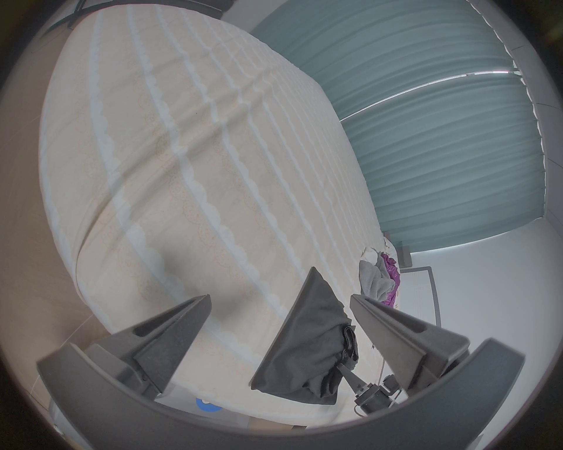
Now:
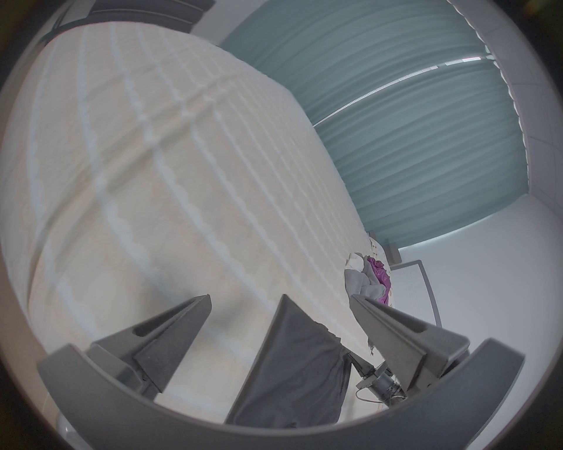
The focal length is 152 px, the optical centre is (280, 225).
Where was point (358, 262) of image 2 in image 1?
[372, 256]
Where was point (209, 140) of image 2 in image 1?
[261, 127]
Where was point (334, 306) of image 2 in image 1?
[348, 290]
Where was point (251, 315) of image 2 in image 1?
[289, 278]
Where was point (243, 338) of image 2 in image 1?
[281, 297]
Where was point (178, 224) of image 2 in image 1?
[242, 193]
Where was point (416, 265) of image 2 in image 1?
[425, 271]
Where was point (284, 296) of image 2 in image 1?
[313, 268]
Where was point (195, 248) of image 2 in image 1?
[253, 215]
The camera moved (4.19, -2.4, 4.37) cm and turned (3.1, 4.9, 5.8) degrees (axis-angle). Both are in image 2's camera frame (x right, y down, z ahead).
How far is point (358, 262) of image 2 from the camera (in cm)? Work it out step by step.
Same point in image 1: (372, 256)
Lens distortion: too large to triangulate
Depth: about 56.0 cm
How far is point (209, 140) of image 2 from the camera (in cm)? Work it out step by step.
Same point in image 1: (261, 127)
Lens distortion: too large to triangulate
Depth: about 21.8 cm
